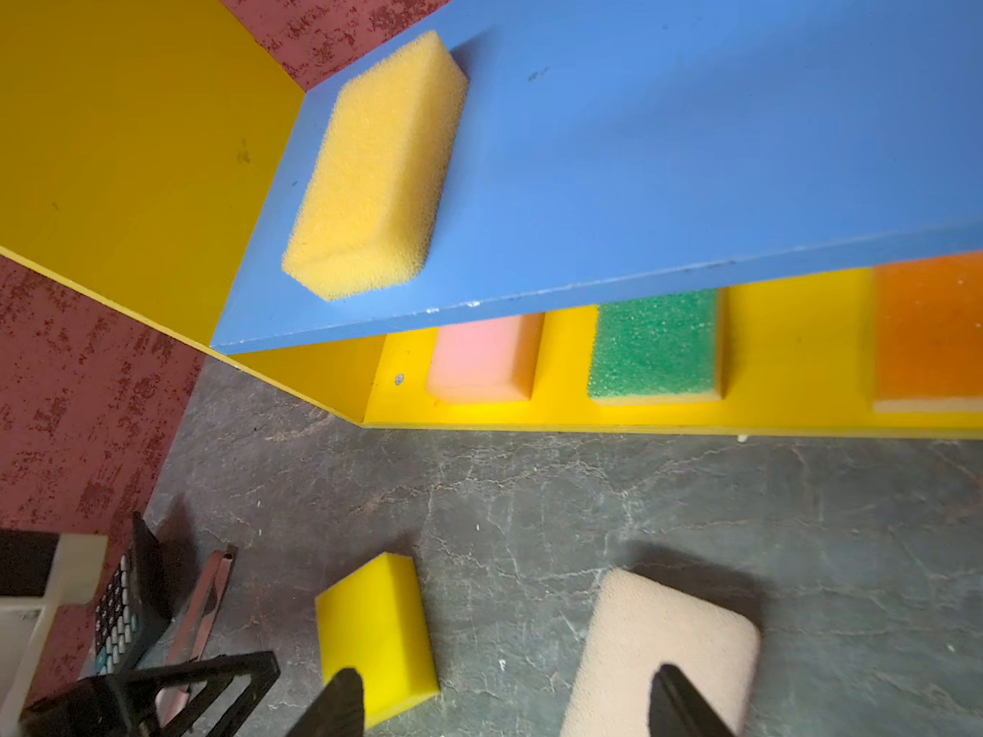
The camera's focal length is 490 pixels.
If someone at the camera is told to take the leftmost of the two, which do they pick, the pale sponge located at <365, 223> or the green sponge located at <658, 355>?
the pale sponge
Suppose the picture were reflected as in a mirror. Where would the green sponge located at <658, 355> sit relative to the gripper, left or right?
left
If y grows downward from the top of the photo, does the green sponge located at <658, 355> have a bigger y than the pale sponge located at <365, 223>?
yes
